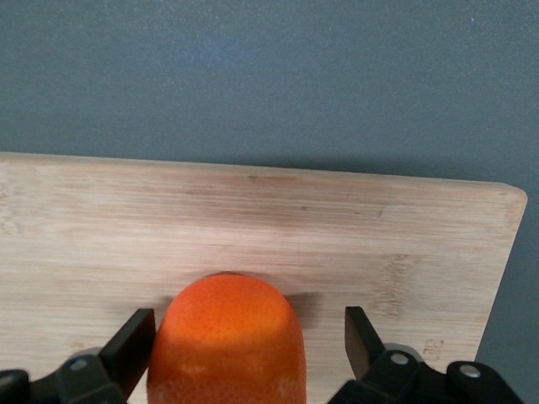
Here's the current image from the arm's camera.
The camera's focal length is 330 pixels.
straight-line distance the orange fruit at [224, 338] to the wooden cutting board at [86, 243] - 8.3 centimeters
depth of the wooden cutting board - 15.2 centimeters
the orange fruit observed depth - 11.9 centimeters
